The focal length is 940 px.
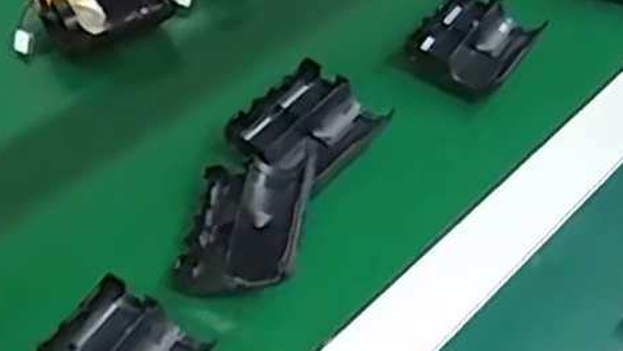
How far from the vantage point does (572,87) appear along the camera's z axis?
625 mm

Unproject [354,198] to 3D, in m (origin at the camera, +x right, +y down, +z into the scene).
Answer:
(0.026, 0.014, 0.565)

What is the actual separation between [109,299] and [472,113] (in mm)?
257

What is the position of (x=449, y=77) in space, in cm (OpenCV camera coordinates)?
(8.6, -6.2, 58.7)

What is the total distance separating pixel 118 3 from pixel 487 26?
0.240m

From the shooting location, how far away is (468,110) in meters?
0.588

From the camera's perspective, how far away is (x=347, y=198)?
0.565 metres

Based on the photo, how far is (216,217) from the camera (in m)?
0.513

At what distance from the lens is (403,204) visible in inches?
22.21

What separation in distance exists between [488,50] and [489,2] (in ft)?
0.113

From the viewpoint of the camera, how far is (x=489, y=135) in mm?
576

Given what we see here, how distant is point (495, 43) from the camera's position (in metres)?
0.617

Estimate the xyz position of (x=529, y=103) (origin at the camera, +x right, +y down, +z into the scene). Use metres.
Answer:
(0.138, -0.045, 0.597)

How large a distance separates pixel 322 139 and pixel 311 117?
15 mm

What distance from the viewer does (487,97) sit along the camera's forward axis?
1.904 ft

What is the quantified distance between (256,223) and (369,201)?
0.094m

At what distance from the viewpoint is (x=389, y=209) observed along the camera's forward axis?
566mm

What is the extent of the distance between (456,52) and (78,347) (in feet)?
1.030
